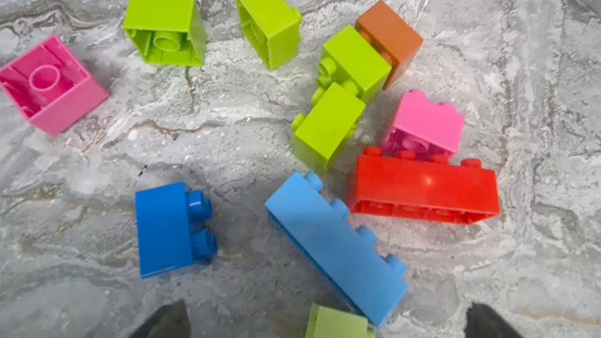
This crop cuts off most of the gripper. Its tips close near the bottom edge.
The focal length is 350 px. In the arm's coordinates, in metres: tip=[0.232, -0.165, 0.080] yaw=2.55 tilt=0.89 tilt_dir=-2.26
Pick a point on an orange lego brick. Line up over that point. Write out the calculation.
Orange lego brick: at (384, 30)
Where the gripper would land: (313, 317)
Gap right in the picture ≈ 0.035 m
Gap up in the picture ≈ 0.125 m
Picture right, in the arm's axes = (cos(yaw), sin(yaw)) = (cos(2.55), sin(2.55)) = (-0.830, 0.558)
Picture up, in the arm's axes = (-sin(yaw), cos(yaw)) = (-0.558, -0.830)
Move = gap right × picture right + gap up × picture up = 0.035 × (-0.830, 0.558) + 0.125 × (-0.558, -0.830) = (-0.099, -0.084) m
New position = tip + move = (0.232, -0.165) + (-0.099, -0.084) = (0.133, -0.249) m
Length of the move = √((-0.099)² + (-0.084)²) = 0.130 m
Lined up to begin with (within 0.02 m)? 0.130 ≥ 0.02, so no
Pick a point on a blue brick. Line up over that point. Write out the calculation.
Blue brick: at (367, 278)
Where the gripper would land: (313, 317)
Gap right in the picture ≈ 0.020 m
Gap up in the picture ≈ 0.013 m
Picture right, in the arm's axes = (cos(yaw), sin(yaw)) = (cos(2.55), sin(2.55)) = (-0.830, 0.558)
Picture up, in the arm's axes = (-sin(yaw), cos(yaw)) = (-0.558, -0.830)
Move = gap right × picture right + gap up × picture up = 0.020 × (-0.830, 0.558) + 0.013 × (-0.558, -0.830) = (-0.024, 0.000) m
New position = tip + move = (0.232, -0.165) + (-0.024, 0.000) = (0.208, -0.165) m
Length of the move = √((-0.024)² + 0.000²) = 0.024 m
Lined up to begin with (within 0.02 m)? 0.024 ≥ 0.02, so no
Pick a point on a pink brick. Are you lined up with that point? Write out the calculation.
Pink brick: at (47, 83)
Where the gripper would land: (313, 317)
Gap right in the picture ≈ -0.130 m
Gap up in the picture ≈ 0.096 m
Picture right, in the arm's axes = (cos(yaw), sin(yaw)) = (cos(2.55), sin(2.55)) = (-0.830, 0.558)
Picture up, in the arm's axes = (-sin(yaw), cos(yaw)) = (-0.558, -0.830)
Move = gap right × picture right + gap up × picture up = -0.130 × (-0.830, 0.558) + 0.096 × (-0.558, -0.830) = (0.054, -0.152) m
New position = tip + move = (0.232, -0.165) + (0.054, -0.152) = (0.286, -0.317) m
Length of the move = √(0.054² + (-0.152)²) = 0.161 m
Lined up (within 0.02 m)? 0.161 ≥ 0.02, so no
